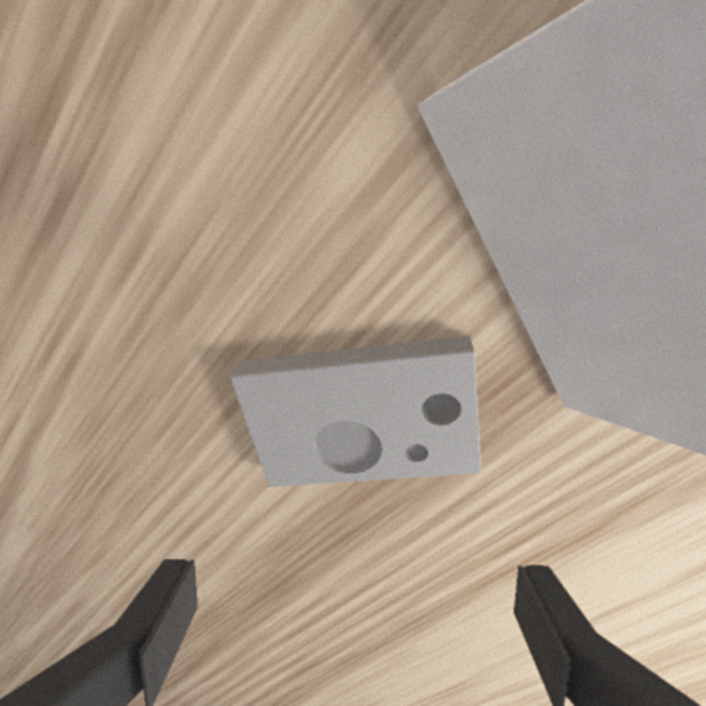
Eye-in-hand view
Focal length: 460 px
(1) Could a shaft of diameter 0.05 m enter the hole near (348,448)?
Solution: No
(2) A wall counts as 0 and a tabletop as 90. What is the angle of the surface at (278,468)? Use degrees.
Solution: 90°
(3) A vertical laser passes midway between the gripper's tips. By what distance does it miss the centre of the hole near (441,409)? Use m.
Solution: 0.03 m
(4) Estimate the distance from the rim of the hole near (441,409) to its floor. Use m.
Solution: 0.01 m
